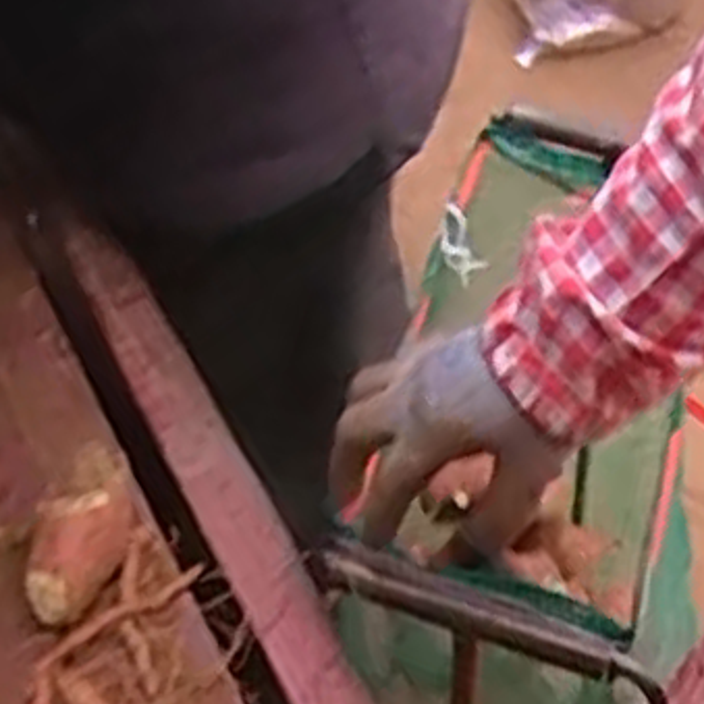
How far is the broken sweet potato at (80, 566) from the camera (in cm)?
66.6
